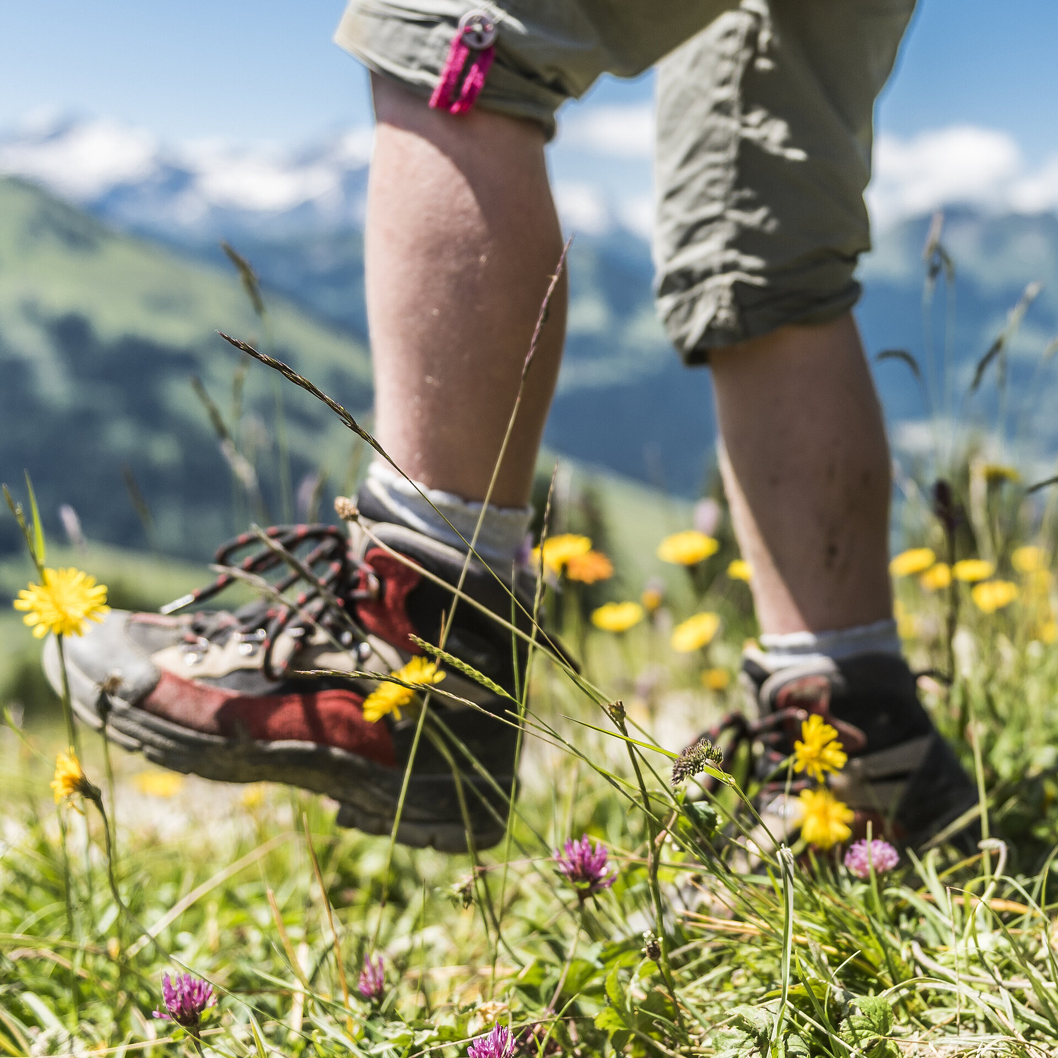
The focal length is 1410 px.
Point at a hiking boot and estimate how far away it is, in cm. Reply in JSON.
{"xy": [319, 716], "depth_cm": 84.8}
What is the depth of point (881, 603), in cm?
89.2
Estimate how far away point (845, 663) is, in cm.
85.5
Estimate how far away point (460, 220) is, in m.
0.794
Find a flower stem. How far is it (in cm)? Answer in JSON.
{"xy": [652, 872], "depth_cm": 67.7}
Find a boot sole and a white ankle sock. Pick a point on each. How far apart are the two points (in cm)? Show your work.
Boot sole: pixel (301, 770), depth ≈ 85.0 cm
White ankle sock: pixel (453, 509), depth ≈ 81.1 cm
Difference in the image plane ≈ 18.3 cm
Depth difference = 85.0 - 81.1 = 3.9 cm
Total distance = sqrt(difference in the image plane^2 + depth difference^2) = sqrt(18.3^2 + 3.9^2) = 18.7 cm
